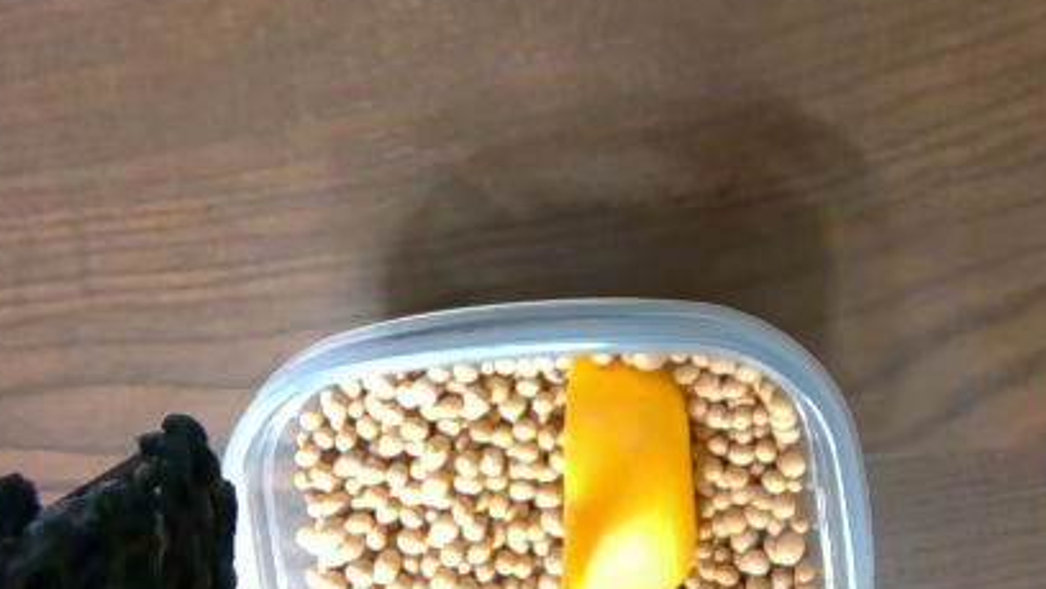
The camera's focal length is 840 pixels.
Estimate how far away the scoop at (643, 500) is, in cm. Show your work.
Actual span ~ 3.2 cm
Opposite edges: (564, 497), (692, 502)
Span in the image = sqrt((692 - 564)**2 + (502 - 497)**2) = 128 px
Distance = focal length * actual span / span in the image = 840 * 3.2 / 128 = 21.0 cm
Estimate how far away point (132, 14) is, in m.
0.280
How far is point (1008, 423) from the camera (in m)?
0.271
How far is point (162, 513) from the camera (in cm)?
8.5
